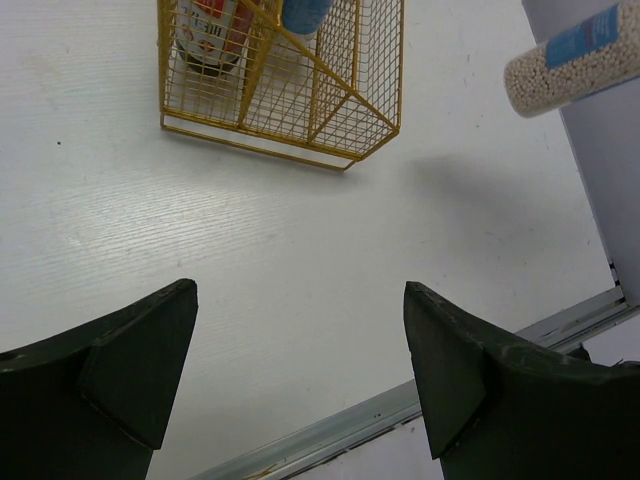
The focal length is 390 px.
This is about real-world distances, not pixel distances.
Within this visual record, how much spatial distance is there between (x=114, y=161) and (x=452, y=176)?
42.3cm

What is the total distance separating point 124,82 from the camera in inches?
15.97

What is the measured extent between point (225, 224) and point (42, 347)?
1.127ft

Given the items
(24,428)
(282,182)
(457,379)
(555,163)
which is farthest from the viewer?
(555,163)

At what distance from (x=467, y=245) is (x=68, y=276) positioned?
0.473m

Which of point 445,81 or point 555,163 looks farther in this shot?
point 555,163

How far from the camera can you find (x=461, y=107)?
573 millimetres

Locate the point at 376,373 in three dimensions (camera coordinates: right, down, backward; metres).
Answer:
(0.075, 0.152, -0.459)

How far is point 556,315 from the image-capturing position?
579 millimetres

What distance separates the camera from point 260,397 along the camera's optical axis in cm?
40.7

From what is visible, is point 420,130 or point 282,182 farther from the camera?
point 420,130

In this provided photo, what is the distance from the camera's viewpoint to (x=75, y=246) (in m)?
0.367

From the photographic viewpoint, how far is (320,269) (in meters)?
0.453

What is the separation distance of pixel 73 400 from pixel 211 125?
1.167 feet

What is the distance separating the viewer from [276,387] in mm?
415

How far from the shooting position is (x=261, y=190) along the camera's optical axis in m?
0.443

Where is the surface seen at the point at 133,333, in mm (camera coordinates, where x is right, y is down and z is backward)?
(-45, 23, -98)
